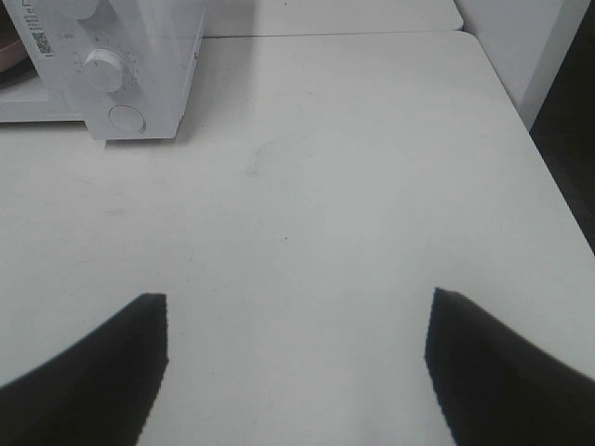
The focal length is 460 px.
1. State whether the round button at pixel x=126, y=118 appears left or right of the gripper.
left
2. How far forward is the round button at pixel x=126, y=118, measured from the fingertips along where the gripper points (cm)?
40.0
